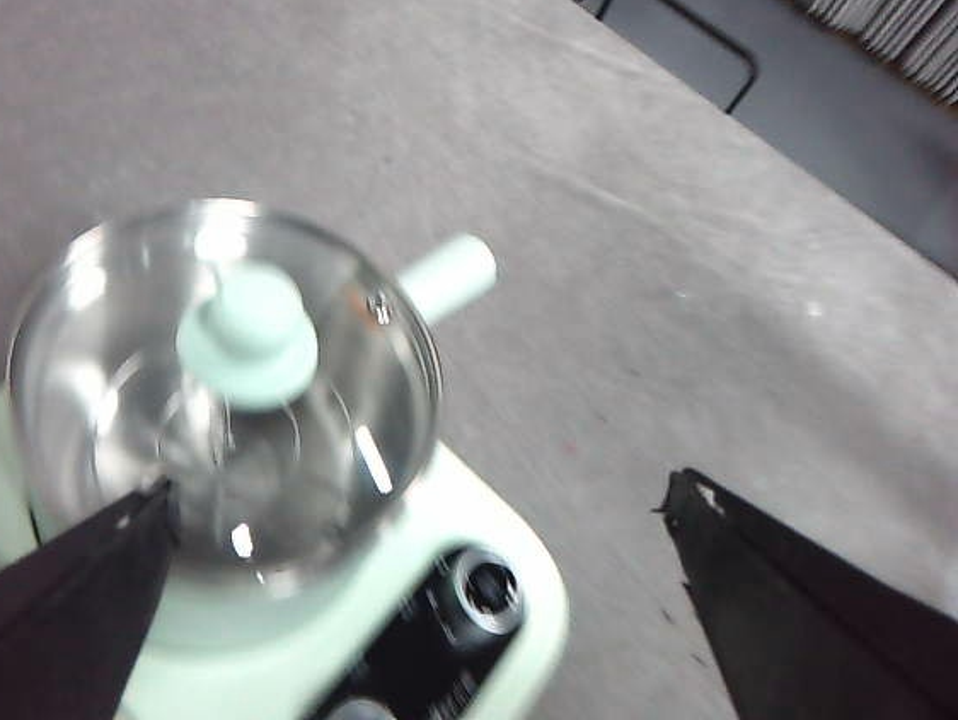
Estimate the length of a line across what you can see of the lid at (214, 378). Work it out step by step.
Actual span ≈ 15.4 cm
Edges: (15, 336), (434, 426)
Span in pixels = sqrt((434 - 15)^2 + (426 - 336)^2) = 429 px
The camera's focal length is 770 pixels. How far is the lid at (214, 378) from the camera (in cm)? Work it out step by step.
Distance = focal length * actual span / span in pixels = 770 * 15.4 / 429 = 27.6 cm
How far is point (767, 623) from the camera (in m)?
0.092
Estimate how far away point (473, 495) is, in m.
0.389
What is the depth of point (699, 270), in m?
0.642
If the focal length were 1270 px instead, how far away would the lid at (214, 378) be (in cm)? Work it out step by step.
Distance = focal length * actual span / span in pixels = 1270 * 15.4 / 429 = 45.6 cm
